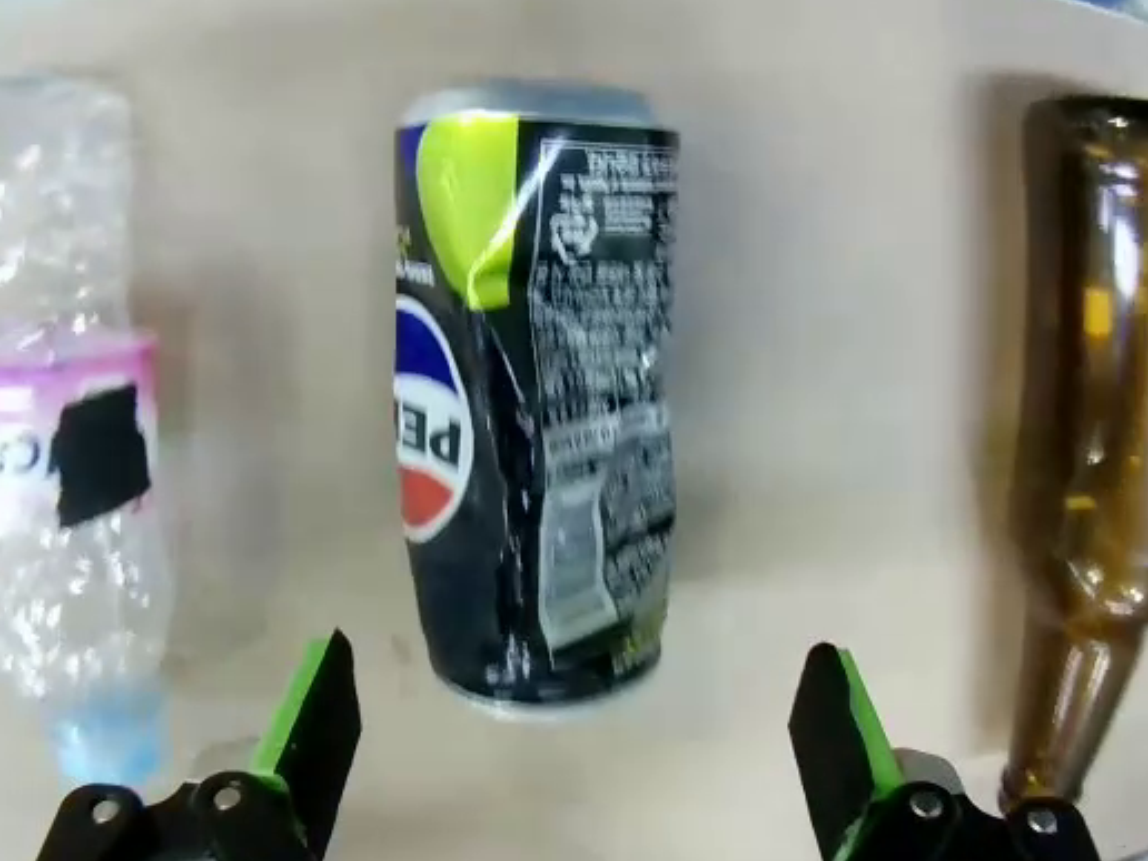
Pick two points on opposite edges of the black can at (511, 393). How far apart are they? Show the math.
Physical size ≈ 5.0 cm
Endpoints: (394, 392), (663, 395)
Size in pixels = √((663 − 394)² + (395 − 392)²) = 269 px
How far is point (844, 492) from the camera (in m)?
0.19
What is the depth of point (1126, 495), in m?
0.14
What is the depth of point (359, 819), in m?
0.23
